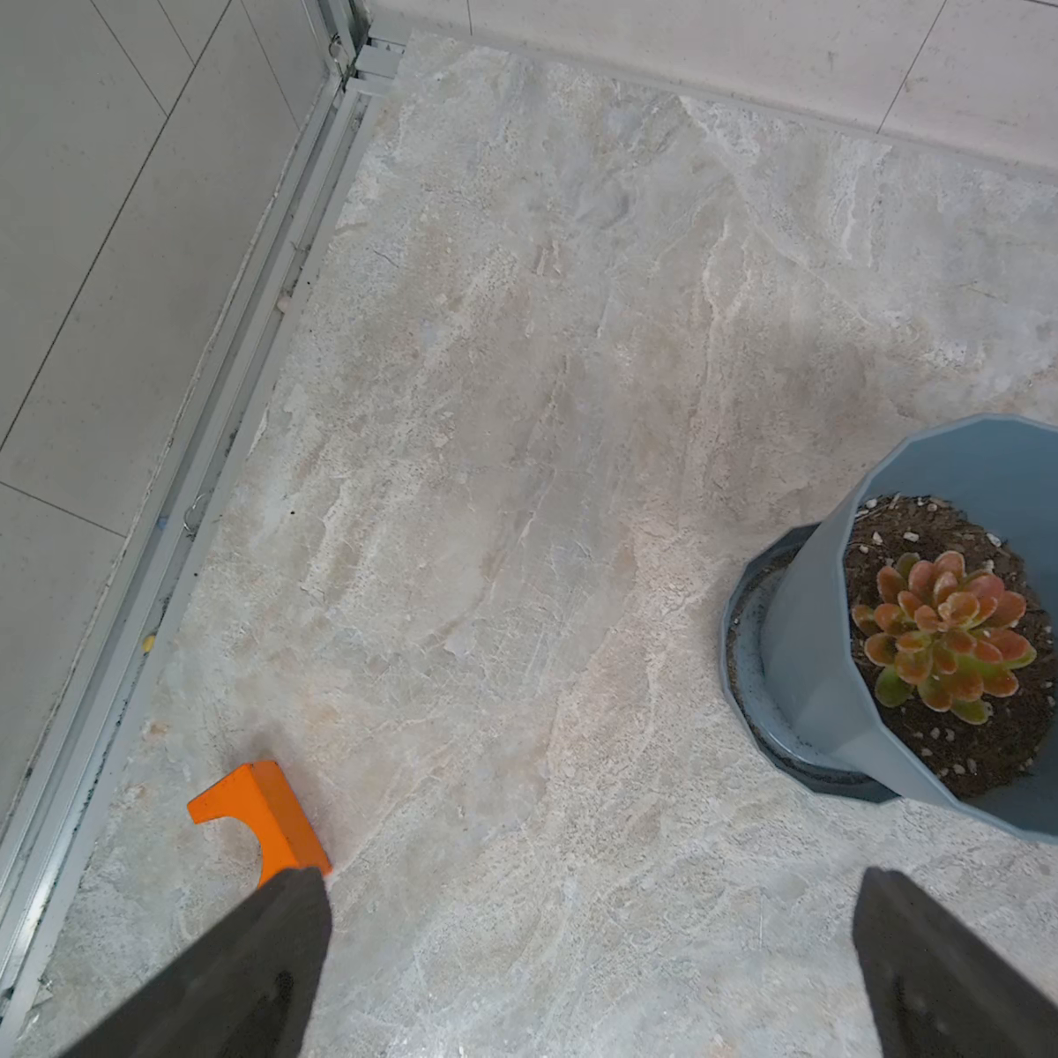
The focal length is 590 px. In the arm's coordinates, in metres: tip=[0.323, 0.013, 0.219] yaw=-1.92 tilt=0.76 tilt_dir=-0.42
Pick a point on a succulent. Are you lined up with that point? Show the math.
Succulent: pixel (943, 644)
Going straight down, the gripper lands at: (566, 788)
Error right in the picture: about 0.145 m
Error up in the picture: about 0.055 m
Picture right, in the arm's axes = (cos(yaw), sin(yaw)) = (cos(-1.92), sin(-1.92)) = (-0.342, -0.940)
Picture up, in the arm's axes = (-sin(yaw), cos(yaw)) = (0.940, -0.342)
Move = error right * picture right + error up * picture up = 0.145 * (-0.342, -0.940) + 0.055 * (0.940, -0.342) = (0.002, -0.155) m
Target = tip + move = (0.323, 0.013) + (0.002, -0.155) = (0.325, -0.142) m
Length of the move = sqrt(0.002^2 + (-0.155)^2) = 0.155 m
Lined up (within 0.02 m)? 0.155 >= 0.02, so no
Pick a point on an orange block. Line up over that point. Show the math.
Orange block: pixel (249, 795)
Going straight down, the gripper lands at: (566, 788)
Error right in the picture: about -0.140 m
Error up in the picture: about 0.001 m
Picture right, in the arm's axes = (cos(yaw), sin(yaw)) = (cos(-1.92), sin(-1.92)) = (-0.342, -0.940)
Picture up, in the arm's axes = (-sin(yaw), cos(yaw)) = (0.940, -0.342)
Move = error right * picture right + error up * picture up = -0.140 * (-0.342, -0.940) + 0.001 * (0.940, -0.342) = (0.049, 0.131) m
Target = tip + move = (0.323, 0.013) + (0.049, 0.131) = (0.372, 0.144) m
Length of the move = sqrt(0.049^2 + 0.131^2) = 0.140 m
Lined up before moving (within 0.02 m)? 0.140 >= 0.02, so no
